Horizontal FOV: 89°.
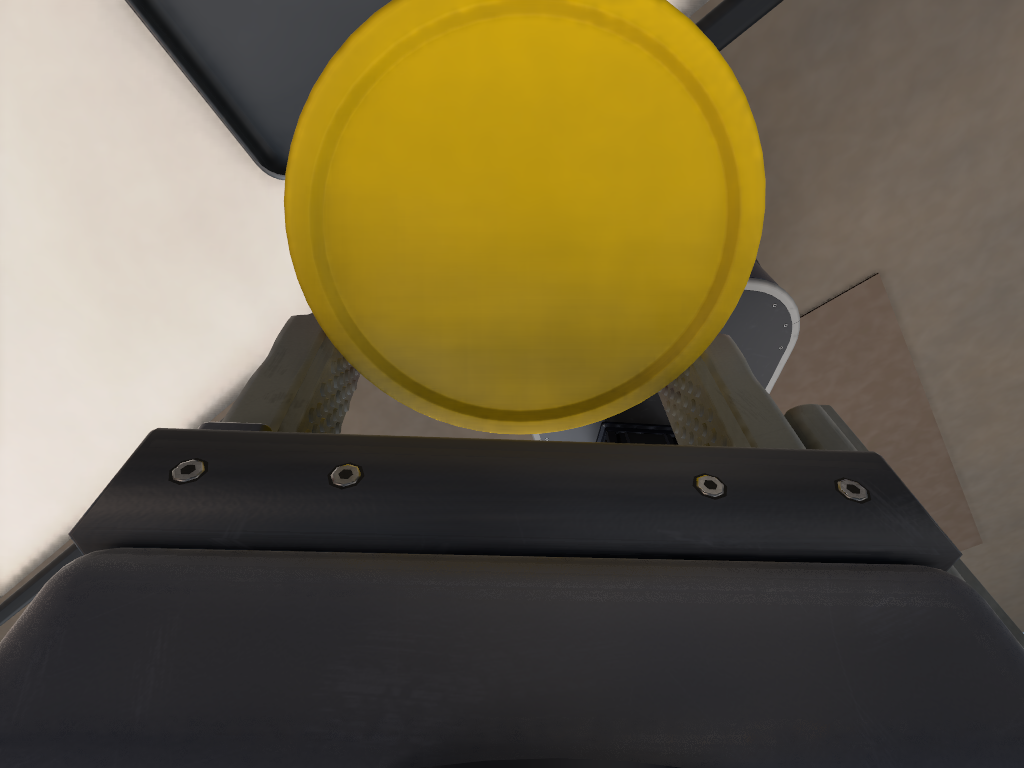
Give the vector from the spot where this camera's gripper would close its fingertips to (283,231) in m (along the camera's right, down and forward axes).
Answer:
(-0.131, -0.063, 0.140)

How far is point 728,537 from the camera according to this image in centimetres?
6.7

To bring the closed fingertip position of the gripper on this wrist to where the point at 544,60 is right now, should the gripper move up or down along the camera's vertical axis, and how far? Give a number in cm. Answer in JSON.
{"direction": "up", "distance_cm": 2.9}

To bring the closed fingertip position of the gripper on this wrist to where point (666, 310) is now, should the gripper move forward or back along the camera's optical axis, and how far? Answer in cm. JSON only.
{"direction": "back", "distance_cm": 4.7}

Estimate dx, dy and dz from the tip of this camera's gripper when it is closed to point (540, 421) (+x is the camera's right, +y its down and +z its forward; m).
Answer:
(0.007, 0.034, -0.032)

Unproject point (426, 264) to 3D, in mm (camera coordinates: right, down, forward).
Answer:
(-18, -24, 107)

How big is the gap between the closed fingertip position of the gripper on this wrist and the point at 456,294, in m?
0.05

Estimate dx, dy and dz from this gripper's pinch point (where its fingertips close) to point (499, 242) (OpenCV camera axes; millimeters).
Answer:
(-2, -4, -57)

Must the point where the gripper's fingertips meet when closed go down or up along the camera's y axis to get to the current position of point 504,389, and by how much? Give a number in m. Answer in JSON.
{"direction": "down", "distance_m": 0.026}

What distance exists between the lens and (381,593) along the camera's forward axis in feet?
0.19

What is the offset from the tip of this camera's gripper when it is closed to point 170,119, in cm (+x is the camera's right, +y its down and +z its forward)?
(-17.1, -10.9, 10.2)

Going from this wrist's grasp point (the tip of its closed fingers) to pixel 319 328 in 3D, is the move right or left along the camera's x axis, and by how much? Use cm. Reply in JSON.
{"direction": "left", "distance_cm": 4.5}

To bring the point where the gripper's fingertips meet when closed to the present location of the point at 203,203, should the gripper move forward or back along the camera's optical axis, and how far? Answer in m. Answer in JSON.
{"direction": "forward", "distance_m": 0.128}

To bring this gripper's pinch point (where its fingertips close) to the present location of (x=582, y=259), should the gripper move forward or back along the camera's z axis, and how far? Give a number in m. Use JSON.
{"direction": "back", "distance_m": 0.055}

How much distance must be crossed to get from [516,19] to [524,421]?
8.2cm

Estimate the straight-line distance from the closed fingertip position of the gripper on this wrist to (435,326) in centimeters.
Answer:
5.0

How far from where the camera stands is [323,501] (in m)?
0.07

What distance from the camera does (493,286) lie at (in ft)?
0.36

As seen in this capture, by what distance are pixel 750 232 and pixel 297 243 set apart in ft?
0.29
